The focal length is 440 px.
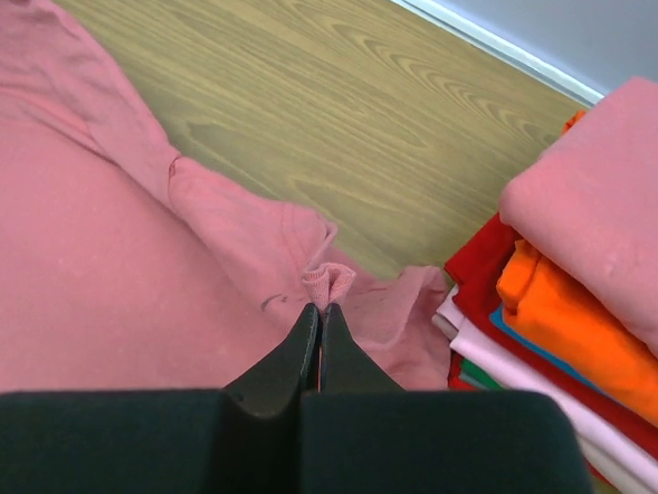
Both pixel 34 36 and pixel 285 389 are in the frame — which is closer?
pixel 285 389

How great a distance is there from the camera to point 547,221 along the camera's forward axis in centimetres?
22.7

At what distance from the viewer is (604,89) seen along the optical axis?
451 mm

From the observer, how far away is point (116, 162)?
0.352 meters

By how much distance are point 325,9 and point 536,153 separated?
0.256 metres

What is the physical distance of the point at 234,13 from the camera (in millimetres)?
434

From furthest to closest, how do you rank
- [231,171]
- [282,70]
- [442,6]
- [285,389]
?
[442,6] → [282,70] → [231,171] → [285,389]

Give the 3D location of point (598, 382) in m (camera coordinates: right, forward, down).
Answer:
(0.150, 0.237, 0.076)

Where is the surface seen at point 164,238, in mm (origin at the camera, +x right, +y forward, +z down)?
(-131, 354, -7)

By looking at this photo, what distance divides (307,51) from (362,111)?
8.2 centimetres

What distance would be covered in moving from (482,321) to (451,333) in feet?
0.101

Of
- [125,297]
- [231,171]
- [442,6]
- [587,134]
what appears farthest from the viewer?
[442,6]

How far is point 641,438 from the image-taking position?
25.4 centimetres

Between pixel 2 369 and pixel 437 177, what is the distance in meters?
0.378

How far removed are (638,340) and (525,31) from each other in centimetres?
35.4

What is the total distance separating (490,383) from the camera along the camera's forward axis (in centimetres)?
31.5

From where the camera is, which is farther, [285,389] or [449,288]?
[449,288]

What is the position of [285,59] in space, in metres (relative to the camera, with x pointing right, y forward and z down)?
(-0.042, 0.424, -0.179)

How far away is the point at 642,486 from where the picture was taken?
0.897 ft

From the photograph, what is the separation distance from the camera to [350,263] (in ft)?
1.191

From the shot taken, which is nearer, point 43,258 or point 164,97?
point 43,258

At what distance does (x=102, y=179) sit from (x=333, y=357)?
1.105 feet

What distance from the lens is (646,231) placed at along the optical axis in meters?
0.217
